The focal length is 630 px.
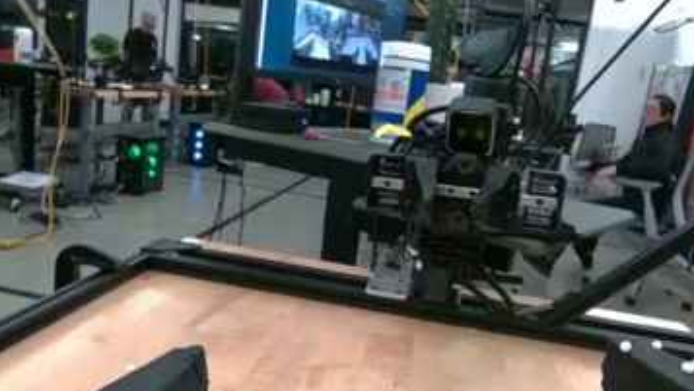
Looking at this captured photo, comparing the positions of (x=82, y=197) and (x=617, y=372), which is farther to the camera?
(x=82, y=197)

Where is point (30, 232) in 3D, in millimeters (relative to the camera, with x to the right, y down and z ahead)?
(-2097, 247, 4121)

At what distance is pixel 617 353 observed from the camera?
10.0 centimetres

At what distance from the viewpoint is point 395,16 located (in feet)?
6.341

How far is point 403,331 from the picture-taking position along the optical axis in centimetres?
72.6

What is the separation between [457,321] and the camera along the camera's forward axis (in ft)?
2.527

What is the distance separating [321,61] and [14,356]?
115.9 centimetres

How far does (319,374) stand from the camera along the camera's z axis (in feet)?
1.917

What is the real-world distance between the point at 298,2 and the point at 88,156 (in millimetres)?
3976

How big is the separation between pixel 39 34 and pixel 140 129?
1.053 meters

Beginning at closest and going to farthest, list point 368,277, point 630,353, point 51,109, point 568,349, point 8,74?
point 630,353 → point 568,349 → point 368,277 → point 8,74 → point 51,109

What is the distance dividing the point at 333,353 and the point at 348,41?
1190mm

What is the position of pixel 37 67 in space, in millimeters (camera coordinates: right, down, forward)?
(-2245, -925, 4615)

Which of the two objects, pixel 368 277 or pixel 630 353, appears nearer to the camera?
pixel 630 353

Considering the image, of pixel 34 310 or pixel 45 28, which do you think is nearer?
pixel 34 310

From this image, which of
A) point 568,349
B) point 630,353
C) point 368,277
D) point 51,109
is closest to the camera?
point 630,353

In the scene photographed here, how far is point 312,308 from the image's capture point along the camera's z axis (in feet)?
2.529

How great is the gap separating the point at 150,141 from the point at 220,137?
414.0 centimetres

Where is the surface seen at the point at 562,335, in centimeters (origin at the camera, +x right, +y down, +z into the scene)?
(26.2, 17.1, 75.5)

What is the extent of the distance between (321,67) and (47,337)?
111.1 centimetres

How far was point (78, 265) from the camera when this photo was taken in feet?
2.550

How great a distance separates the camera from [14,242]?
3834mm

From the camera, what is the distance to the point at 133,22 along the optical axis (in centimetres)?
581.9
